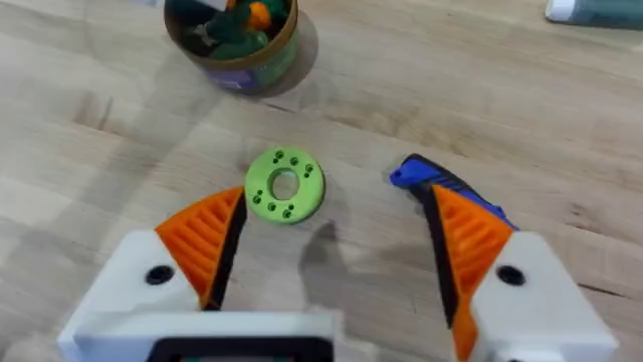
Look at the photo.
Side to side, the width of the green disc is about 9.0 cm.
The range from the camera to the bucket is 39.5 cm.
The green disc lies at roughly 42.3 cm from the camera.
